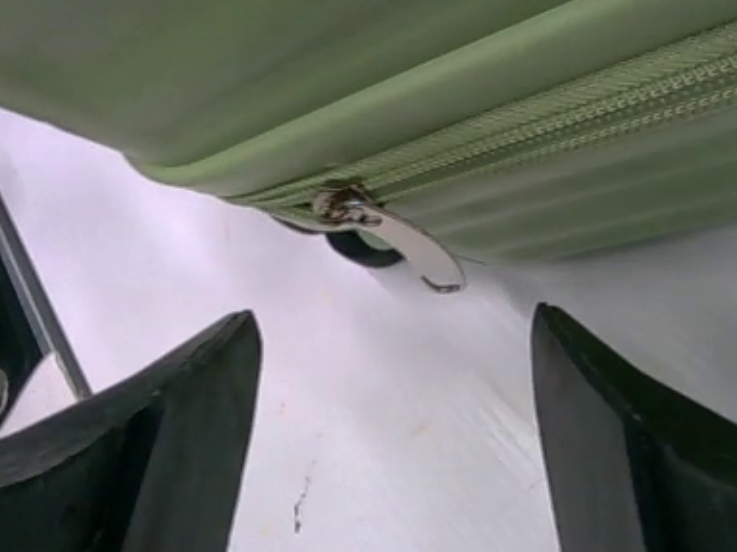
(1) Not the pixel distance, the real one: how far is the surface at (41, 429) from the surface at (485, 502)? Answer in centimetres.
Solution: 18.8 cm.
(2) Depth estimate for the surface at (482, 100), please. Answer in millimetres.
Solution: 120 mm.
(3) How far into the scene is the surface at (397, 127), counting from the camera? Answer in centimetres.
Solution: 12.9 cm.
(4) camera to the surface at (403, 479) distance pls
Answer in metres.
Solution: 0.280 m.
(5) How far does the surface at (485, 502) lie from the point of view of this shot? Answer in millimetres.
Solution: 255 mm.
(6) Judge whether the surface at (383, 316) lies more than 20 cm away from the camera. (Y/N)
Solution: Y.
